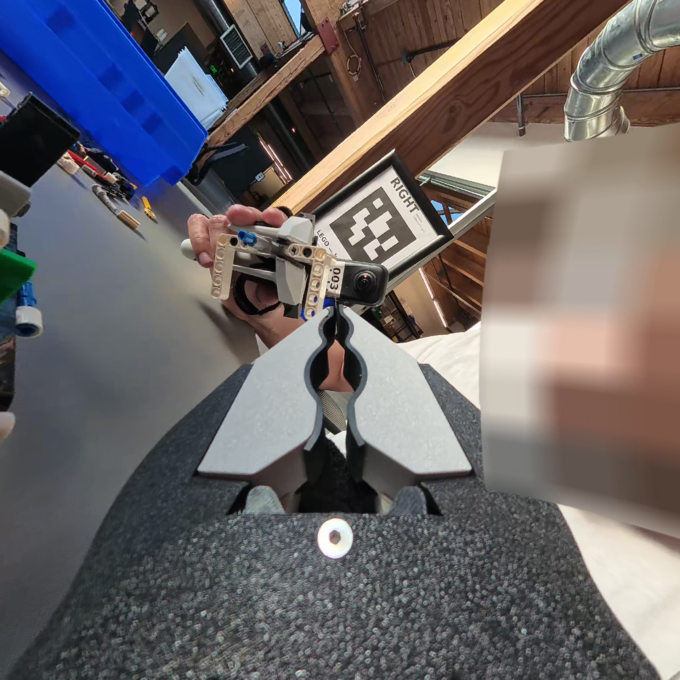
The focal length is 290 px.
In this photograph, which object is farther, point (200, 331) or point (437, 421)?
point (200, 331)

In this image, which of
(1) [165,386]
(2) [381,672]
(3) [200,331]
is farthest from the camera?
(3) [200,331]

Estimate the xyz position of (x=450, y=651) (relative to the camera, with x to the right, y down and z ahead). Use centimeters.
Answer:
(1.5, 4.2, 3.8)

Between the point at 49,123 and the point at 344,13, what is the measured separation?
5.83 metres

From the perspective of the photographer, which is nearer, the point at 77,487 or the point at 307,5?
the point at 77,487

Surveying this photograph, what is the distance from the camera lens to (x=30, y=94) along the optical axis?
0.10m

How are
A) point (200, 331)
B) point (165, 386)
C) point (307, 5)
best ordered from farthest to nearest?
point (307, 5)
point (200, 331)
point (165, 386)

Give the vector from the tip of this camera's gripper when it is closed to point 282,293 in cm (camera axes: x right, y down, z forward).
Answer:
(-4.0, -1.8, 4.6)

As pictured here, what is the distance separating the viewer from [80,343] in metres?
0.14

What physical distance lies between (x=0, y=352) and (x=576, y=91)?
100.34 inches

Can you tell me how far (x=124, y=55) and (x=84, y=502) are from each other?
41.9cm

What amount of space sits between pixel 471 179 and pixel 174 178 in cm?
303.7

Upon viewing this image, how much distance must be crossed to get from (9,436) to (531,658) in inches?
5.84

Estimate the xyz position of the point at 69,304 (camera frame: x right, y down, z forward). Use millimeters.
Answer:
(-143, -19, 151)

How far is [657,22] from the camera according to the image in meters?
1.20

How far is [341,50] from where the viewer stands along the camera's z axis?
4277 mm

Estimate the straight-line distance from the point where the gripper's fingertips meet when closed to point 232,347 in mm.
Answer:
165

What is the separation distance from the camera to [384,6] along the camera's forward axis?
3226mm

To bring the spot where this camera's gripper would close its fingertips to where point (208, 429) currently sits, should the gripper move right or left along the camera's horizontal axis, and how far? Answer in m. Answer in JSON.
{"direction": "left", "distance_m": 0.034}

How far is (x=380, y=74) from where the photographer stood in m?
4.45

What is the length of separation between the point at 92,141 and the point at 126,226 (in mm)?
155

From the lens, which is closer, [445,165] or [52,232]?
[52,232]

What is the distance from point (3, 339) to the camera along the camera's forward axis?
8.3 cm

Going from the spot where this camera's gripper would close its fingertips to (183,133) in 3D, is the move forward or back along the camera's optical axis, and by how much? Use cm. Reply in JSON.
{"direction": "forward", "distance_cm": 19.3}

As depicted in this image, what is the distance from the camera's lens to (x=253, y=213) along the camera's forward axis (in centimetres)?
19.7

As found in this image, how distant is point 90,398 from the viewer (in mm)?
127

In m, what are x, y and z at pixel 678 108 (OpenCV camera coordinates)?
(2.264, -1.549, 1.907)
